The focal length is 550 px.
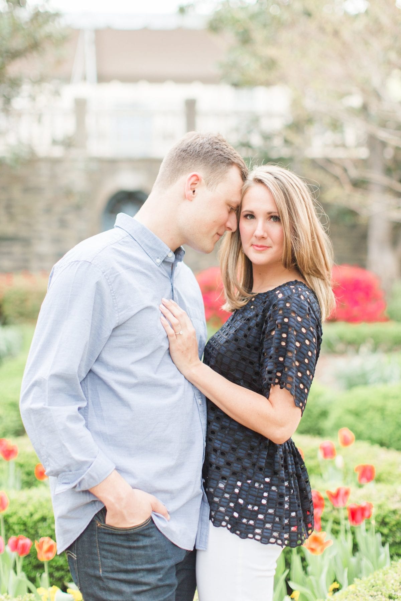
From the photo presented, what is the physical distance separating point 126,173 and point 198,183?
10.7m

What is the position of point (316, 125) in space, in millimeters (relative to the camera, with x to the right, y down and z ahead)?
(2565, -3865, 12086)

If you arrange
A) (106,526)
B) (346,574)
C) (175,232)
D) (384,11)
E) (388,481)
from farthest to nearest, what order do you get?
(384,11) > (388,481) > (346,574) > (175,232) > (106,526)

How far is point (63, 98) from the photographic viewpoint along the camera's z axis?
13.0 metres

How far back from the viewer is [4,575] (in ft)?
7.80

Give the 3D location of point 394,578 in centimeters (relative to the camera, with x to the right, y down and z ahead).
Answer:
(79, 113, 222)

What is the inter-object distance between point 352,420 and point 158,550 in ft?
10.6

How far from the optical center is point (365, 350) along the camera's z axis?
23.6ft

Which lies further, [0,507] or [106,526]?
[0,507]

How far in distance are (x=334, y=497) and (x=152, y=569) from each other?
1.17m

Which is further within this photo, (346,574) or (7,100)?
(7,100)

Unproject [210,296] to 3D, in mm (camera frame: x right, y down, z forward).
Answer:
(161, -66, 8641)

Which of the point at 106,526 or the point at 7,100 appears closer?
the point at 106,526

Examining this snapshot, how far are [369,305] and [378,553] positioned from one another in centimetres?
716

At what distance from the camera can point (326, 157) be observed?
12.1 metres

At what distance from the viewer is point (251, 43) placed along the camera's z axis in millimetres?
11172

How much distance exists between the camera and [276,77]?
9688mm

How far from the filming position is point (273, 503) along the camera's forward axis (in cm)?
179

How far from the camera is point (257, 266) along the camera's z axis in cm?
210

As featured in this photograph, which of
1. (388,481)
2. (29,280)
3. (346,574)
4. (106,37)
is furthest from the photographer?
(106,37)

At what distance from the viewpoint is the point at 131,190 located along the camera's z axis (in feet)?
41.5

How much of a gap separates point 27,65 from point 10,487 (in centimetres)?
1041

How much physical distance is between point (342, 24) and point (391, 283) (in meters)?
6.57
